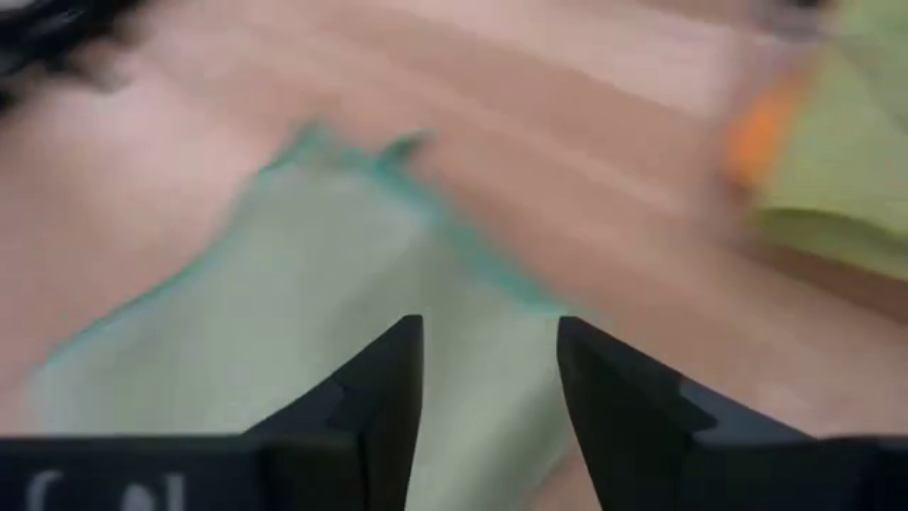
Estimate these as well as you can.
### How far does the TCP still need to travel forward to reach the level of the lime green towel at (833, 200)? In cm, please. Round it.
I'd say 5 cm.

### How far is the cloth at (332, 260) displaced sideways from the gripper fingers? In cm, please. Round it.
Just about 7 cm left.

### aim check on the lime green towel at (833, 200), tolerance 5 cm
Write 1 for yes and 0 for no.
0

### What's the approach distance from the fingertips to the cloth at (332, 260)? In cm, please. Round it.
About 11 cm along the axis.

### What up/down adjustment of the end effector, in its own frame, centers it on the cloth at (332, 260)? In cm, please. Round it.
It's 3 cm down in the gripper's frame.

